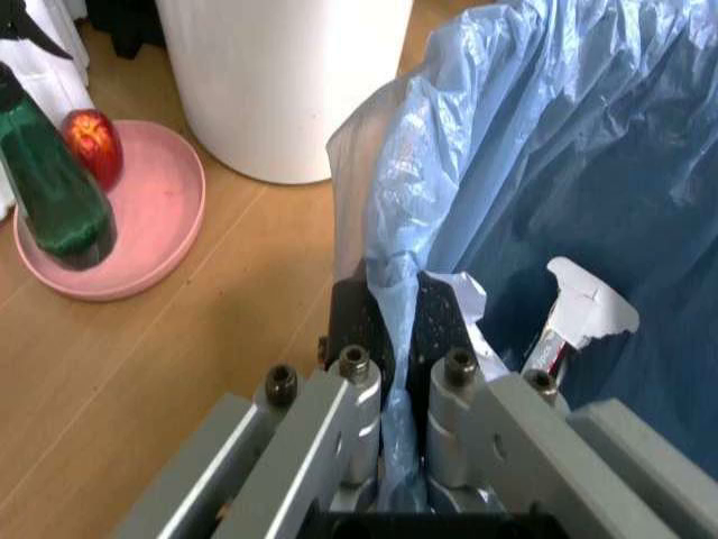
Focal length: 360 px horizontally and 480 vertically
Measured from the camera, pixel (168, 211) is 462 mm away.
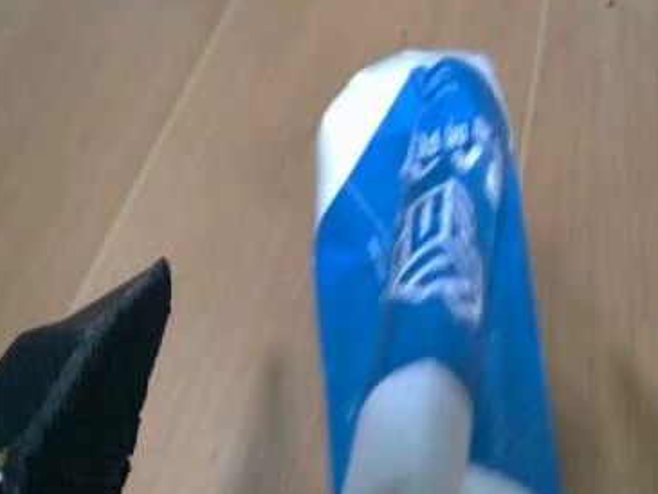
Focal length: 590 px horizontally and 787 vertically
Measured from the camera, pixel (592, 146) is 212 mm away.
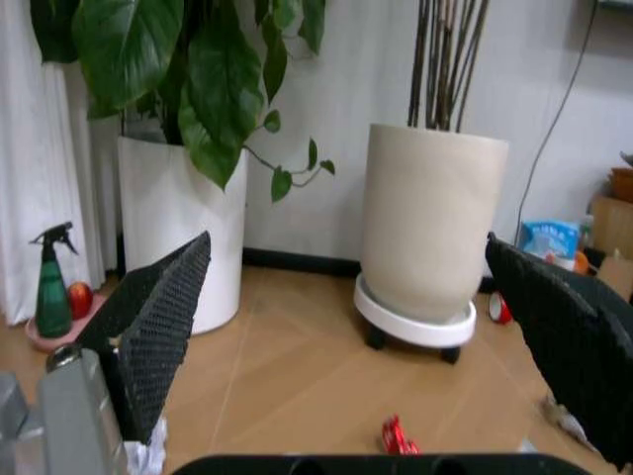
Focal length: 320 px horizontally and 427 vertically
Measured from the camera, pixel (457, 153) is 786 mm away.
